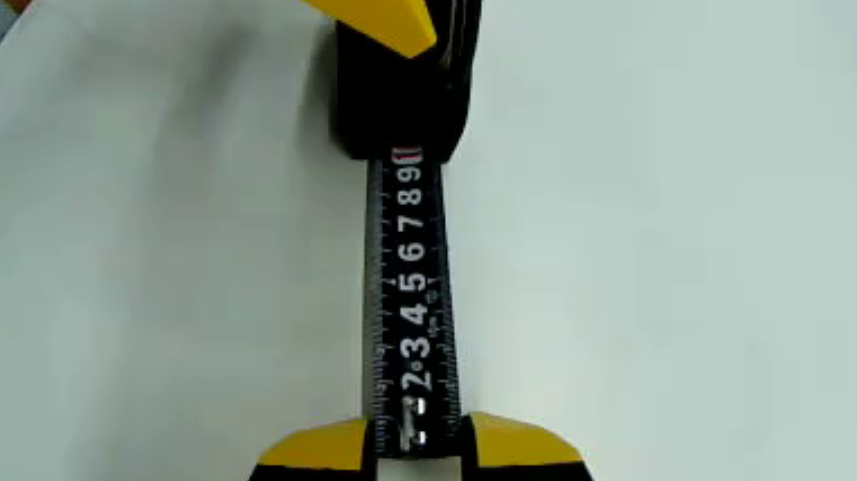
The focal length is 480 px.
<question>Quick one: is the tape measure near (415, 412) under 0.04 metres wide? Write 1 for yes and 0 for no.</question>
<answer>1</answer>
<question>Give me the depth of the tape measure near (415, 412). Reply in plain English.</question>
<answer>Its depth is about 0.113 metres.</answer>
